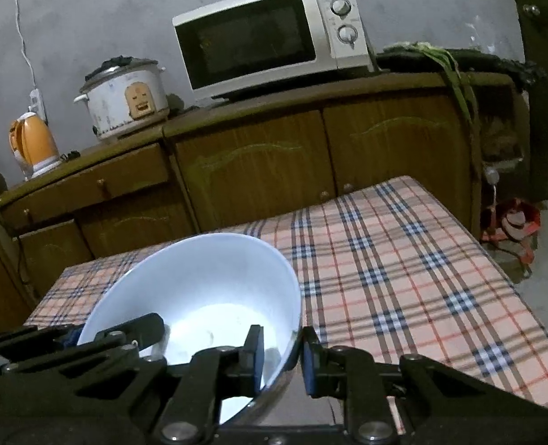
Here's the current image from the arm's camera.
How far away from the viewer does the bowl seen at (x=209, y=290) sit in mm? A rough figure will do. Use a full sentence.
Answer: The distance between the lens and the bowl seen at (x=209, y=290) is 200 millimetres.
How far away from the viewer does the surface at (x=172, y=337) sit in mm? A rough figure will do. Use a full sentence.
Answer: The distance between the lens and the surface at (x=172, y=337) is 191 millimetres.
How far away from the viewer does the surface at (x=527, y=282) sit in mm? A rough figure will do. Use a full sentence.
Answer: The distance between the lens and the surface at (x=527, y=282) is 928 millimetres.
How far away from the viewer does the surface at (x=443, y=233) sit in mm? A rough figure will do. Use a full sentence.
Answer: The distance between the lens and the surface at (x=443, y=233) is 513 millimetres.
How far away from the viewer does the surface at (x=251, y=145) sit in mm? A rough figure will do. Use a full sentence.
Answer: The distance between the lens and the surface at (x=251, y=145) is 785 millimetres.
How far away from the viewer does the surface at (x=416, y=153) sit in mm? A rough figure will do. Use a full sentence.
Answer: The distance between the lens and the surface at (x=416, y=153) is 757 millimetres.
What distance is the surface at (x=220, y=56) from the camera at in mm? A rough figure will do. Use a full sentence.
Answer: The surface at (x=220, y=56) lies at roughly 767 millimetres from the camera.
Looking at this photo, what's the depth of the surface at (x=202, y=33) in mm? A rough figure will do. Use a full sentence.
Answer: The depth of the surface at (x=202, y=33) is 739 millimetres.
